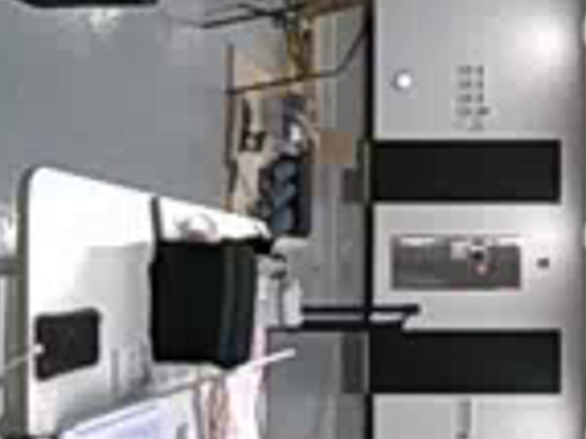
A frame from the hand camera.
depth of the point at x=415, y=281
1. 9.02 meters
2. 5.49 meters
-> 1
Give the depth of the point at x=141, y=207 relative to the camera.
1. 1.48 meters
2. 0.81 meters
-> 1
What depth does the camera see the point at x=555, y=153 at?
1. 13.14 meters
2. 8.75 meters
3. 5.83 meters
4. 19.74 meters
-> 2
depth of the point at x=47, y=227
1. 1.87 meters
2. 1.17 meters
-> 2
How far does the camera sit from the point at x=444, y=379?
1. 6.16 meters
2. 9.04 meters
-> 2
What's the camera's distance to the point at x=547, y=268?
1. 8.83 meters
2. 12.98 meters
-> 1
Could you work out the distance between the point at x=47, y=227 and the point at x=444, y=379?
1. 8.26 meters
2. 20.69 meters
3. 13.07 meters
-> 1
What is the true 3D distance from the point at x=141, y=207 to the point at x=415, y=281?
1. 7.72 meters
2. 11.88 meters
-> 1
